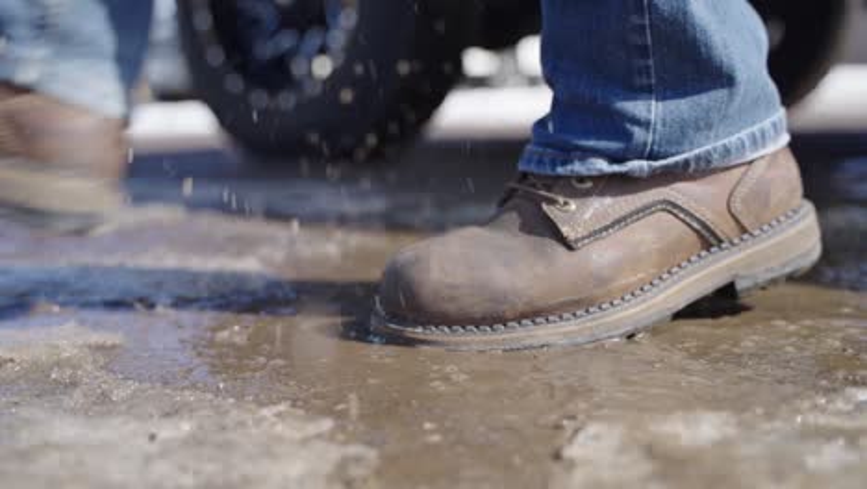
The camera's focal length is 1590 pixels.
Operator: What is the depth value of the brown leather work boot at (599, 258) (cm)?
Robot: 103.6 cm
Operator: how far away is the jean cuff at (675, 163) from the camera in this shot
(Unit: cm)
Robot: 103.9 cm
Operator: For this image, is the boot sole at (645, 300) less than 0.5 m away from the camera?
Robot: no
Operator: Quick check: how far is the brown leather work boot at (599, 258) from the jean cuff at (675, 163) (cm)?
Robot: 8.0 cm
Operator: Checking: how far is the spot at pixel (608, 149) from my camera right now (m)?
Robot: 1.031 m
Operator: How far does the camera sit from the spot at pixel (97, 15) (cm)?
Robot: 105.3 cm
